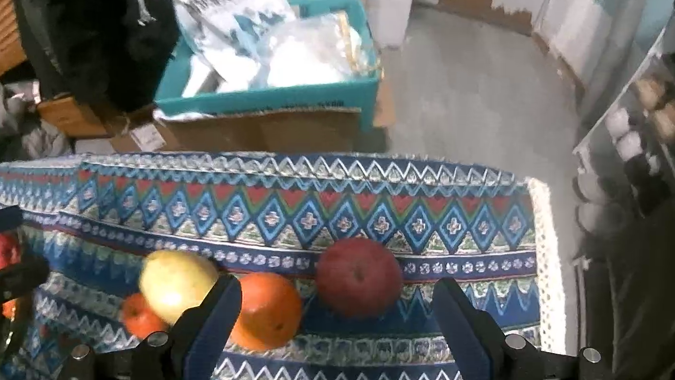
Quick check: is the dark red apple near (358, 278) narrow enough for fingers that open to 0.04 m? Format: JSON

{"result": false}

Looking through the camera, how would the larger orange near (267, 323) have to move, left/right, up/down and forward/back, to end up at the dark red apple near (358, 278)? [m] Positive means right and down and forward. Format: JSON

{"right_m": 0.067, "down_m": -0.033, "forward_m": 0.013}

